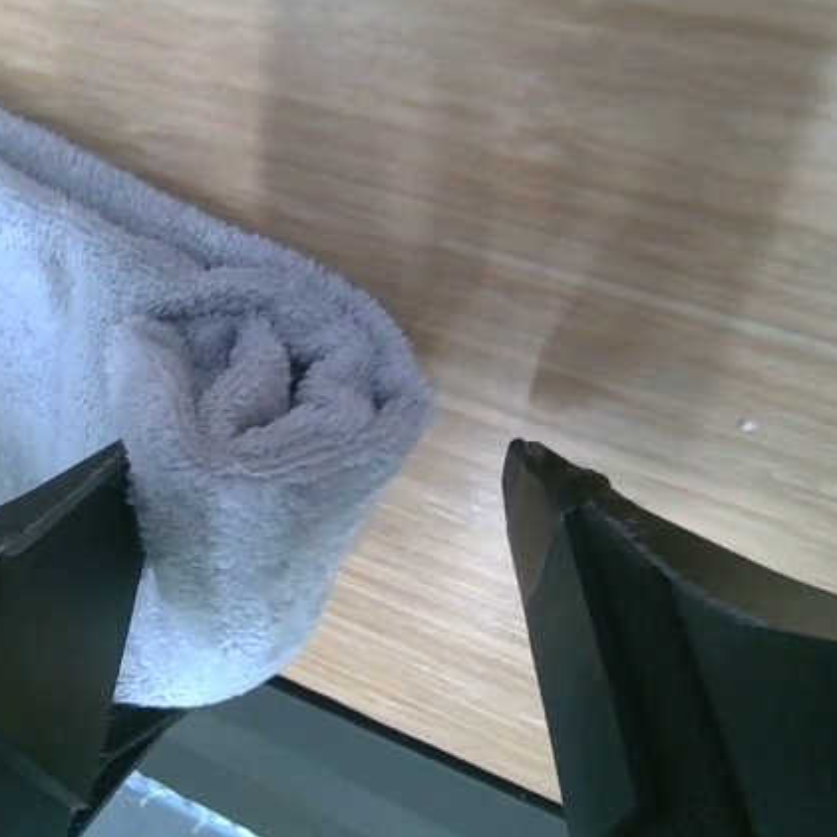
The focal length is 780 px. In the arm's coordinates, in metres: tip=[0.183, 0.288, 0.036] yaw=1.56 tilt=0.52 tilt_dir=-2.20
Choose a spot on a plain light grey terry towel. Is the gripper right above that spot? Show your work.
Plain light grey terry towel: at (52, 311)
Going straight down, the gripper lands at: (326, 454)
Offset right in the picture ≈ -0.066 m
Offset up in the picture ≈ 0.014 m
Picture right, in the arm's axes = (cos(yaw), sin(yaw)) = (cos(1.56), sin(1.56)) = (0.011, 1.000)
Picture up, in the arm's axes = (-sin(yaw), cos(yaw)) = (-1.000, 0.011)
Move = offset right × picture right + offset up × picture up = -0.066 × (0.011, 1.000) + 0.014 × (-1.000, 0.011) = (-0.015, -0.066) m
New position = tip + move = (0.183, 0.288) + (-0.015, -0.066) = (0.168, 0.222) m
Distance to move = √((-0.015)² + (-0.066)²) = 0.068 m
Lined up (within 0.02 m)? 0.068 ≥ 0.02, so no
